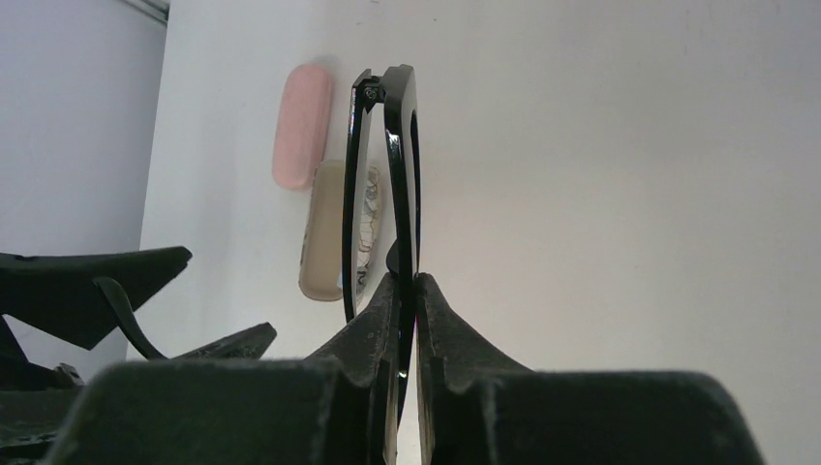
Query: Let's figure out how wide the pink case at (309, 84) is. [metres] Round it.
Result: 0.06 m
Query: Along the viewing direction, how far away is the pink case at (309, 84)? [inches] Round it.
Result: 20 in
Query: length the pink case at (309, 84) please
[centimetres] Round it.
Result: 16 cm
